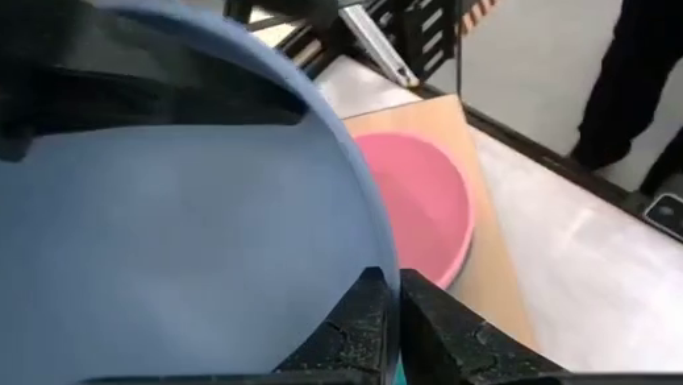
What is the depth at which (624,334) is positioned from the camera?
0.347 meters

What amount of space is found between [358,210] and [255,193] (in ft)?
0.124

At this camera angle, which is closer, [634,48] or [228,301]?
[228,301]

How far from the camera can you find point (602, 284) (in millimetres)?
370

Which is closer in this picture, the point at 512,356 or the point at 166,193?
the point at 512,356

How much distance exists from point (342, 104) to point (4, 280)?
435 mm

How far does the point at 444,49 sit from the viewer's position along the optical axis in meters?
0.683

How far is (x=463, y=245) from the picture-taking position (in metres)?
0.282

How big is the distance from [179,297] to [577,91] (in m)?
1.479

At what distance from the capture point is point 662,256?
14.53 inches

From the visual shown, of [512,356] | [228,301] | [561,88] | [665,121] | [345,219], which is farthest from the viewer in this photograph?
[561,88]

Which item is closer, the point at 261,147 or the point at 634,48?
the point at 261,147

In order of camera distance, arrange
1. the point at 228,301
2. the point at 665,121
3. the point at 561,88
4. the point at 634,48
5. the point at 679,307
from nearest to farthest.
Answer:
the point at 228,301
the point at 679,307
the point at 634,48
the point at 665,121
the point at 561,88

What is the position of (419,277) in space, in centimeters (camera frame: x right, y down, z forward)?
(1.8, 2.0, 9.8)

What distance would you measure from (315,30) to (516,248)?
0.378 metres

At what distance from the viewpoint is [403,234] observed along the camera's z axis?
338 mm

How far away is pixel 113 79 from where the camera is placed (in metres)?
0.114

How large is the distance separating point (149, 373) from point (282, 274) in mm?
60

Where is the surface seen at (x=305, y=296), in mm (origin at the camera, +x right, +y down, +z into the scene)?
(-11, 34, 137)

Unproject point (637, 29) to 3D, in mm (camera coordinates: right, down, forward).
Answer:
(533, -292, 762)

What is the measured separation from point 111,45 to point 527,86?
1.478m

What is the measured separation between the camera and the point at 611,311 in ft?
1.172

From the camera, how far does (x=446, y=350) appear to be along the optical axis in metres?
0.064
